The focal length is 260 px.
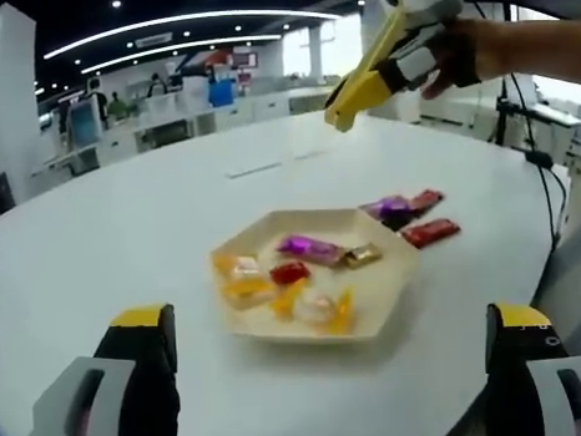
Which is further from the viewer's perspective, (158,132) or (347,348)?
(158,132)

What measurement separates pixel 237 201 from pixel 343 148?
1.188 ft

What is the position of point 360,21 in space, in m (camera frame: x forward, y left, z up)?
(4.140, -1.302, 3.988)

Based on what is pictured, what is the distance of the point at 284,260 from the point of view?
1.009ft

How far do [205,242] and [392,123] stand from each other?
2.874ft

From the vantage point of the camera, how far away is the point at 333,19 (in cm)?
447.5

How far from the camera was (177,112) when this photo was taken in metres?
2.21

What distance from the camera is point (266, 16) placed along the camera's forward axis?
479.2cm

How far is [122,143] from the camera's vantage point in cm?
190.6

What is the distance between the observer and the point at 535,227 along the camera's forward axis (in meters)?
0.28

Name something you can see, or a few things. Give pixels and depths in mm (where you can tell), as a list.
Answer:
- pale hexagonal tray (390,295)
- white bench (109,252): 364 mm

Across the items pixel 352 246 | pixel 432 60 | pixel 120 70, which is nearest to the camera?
pixel 432 60

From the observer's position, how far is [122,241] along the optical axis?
392mm

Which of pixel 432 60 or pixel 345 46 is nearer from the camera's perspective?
pixel 432 60

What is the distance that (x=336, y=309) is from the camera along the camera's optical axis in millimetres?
222

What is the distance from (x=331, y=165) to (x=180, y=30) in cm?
640.4

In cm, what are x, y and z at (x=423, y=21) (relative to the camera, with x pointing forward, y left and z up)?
(17.8, -12.2, 19.0)

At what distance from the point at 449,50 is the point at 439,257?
0.23 metres
